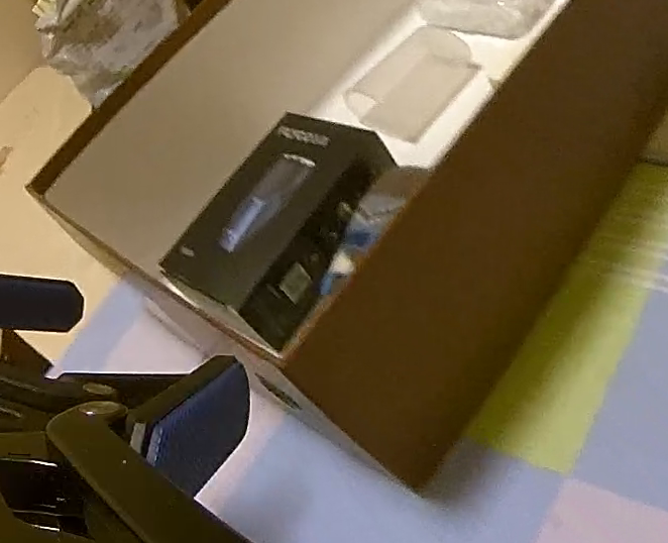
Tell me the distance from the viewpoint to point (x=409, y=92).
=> Close to 48.9 centimeters.
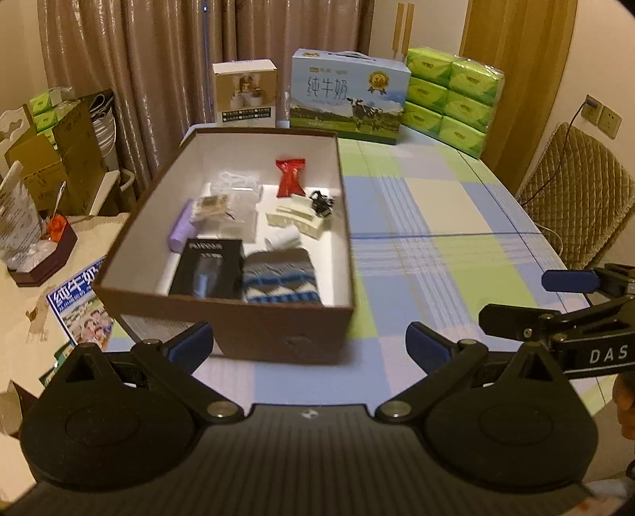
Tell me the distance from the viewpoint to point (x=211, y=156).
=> Close to 49.3 centimeters.
